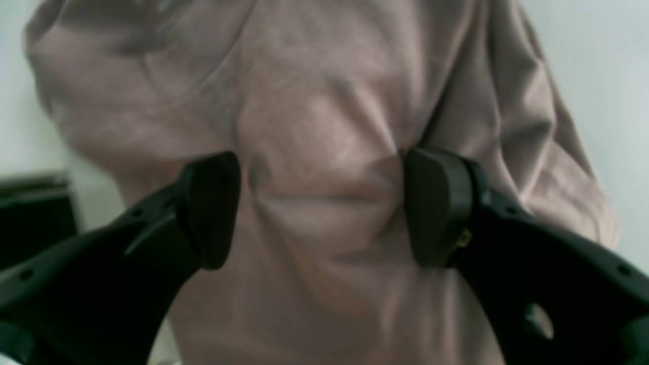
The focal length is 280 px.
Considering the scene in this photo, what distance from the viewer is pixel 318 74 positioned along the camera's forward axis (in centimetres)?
10.2

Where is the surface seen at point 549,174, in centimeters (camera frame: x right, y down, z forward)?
(8.4, -0.4, 10.4)

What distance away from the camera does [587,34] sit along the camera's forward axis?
110 mm

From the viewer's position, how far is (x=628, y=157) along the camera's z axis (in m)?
0.11

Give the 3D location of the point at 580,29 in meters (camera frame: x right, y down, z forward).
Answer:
(0.102, -0.064, 0.110)

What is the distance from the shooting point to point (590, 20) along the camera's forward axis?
0.360 ft

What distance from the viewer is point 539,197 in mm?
103

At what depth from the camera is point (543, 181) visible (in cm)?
10.4

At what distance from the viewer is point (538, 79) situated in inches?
3.87

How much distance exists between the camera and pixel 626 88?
10.4cm

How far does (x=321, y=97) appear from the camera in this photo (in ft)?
0.34
